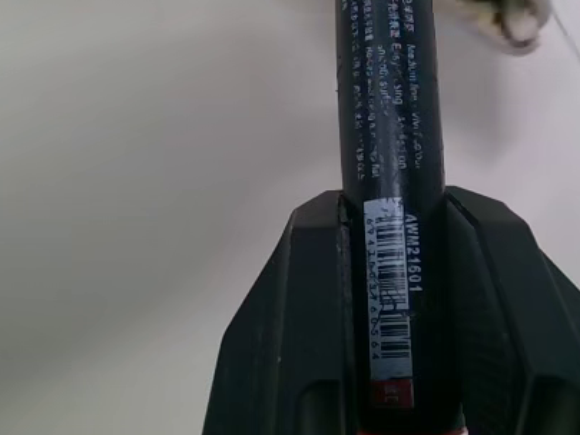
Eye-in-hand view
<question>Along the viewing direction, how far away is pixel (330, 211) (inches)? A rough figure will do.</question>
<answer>Approx. 3 inches</answer>
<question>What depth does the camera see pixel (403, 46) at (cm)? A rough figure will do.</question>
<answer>Approx. 9 centimetres</answer>
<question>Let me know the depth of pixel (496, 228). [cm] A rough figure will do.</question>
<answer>Approx. 7 centimetres</answer>
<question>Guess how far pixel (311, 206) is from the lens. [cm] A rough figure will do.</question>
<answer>Approx. 8 centimetres</answer>
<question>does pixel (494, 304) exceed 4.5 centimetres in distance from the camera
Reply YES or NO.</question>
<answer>YES</answer>
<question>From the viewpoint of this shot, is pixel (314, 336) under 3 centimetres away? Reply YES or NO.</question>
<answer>NO</answer>
